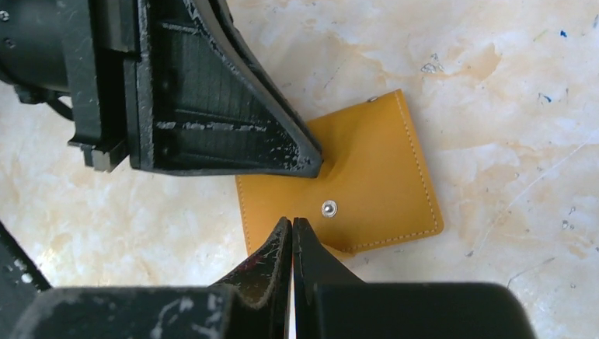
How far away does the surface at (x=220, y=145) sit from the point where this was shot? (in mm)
156 mm.

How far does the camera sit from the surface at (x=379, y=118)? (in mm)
178 mm.

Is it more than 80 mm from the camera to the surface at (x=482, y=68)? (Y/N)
Y.

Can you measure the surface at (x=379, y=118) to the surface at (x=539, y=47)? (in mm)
87 mm.

